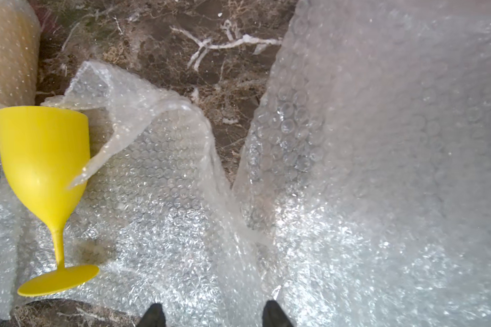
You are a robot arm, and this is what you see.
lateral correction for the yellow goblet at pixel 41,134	Left.
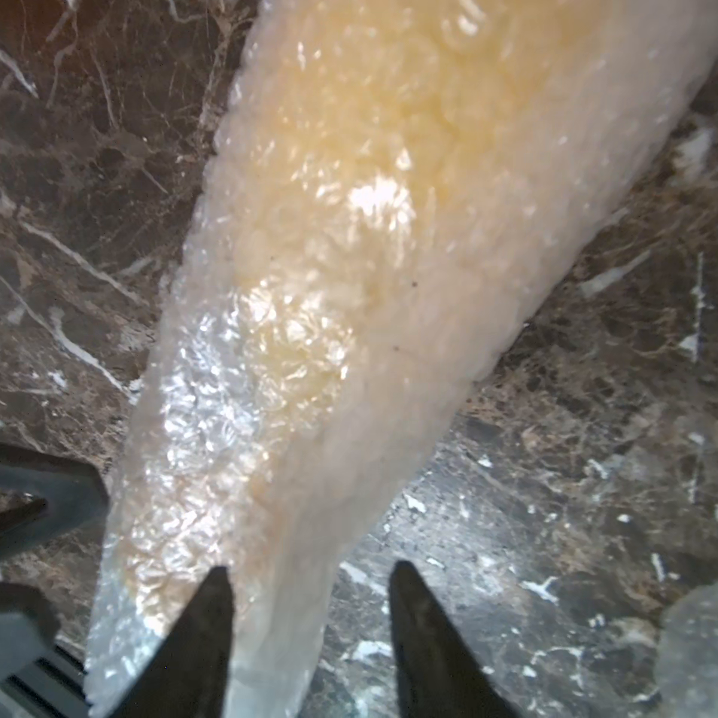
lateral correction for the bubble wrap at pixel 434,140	Right.
